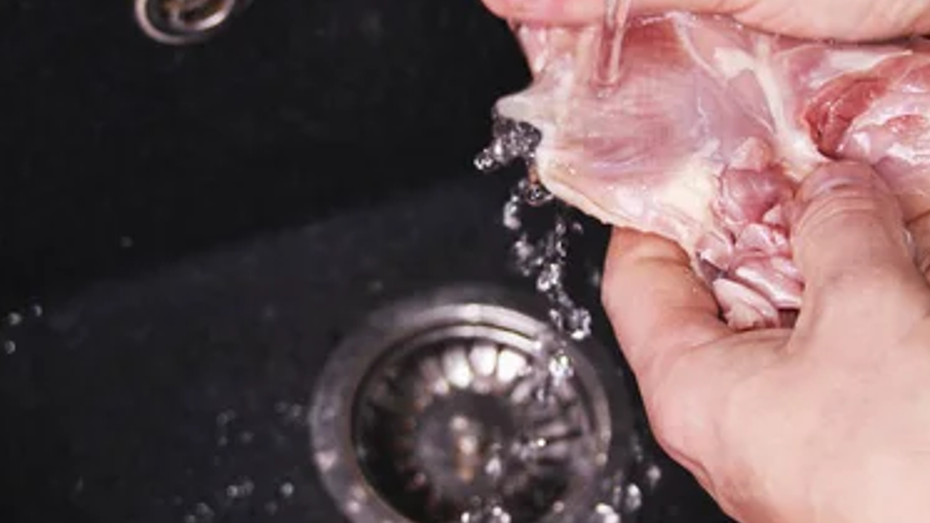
The raw chicken meat located at (761,138) appears at a camera distance of 715 mm.
The Euclidean distance from the raw chicken meat located at (761,138) to the drain strainer located at (467,432) measures 191 mm.
The drain strainer located at (467,432) appears at a camera distance of 846 mm.
The distance from the camera to the point at (686,362) is 667 mm.
The distance from the camera to the point at (188,384) is 851 mm.
From the viewpoint of this photo, the point at (661,195) is 715 mm away.
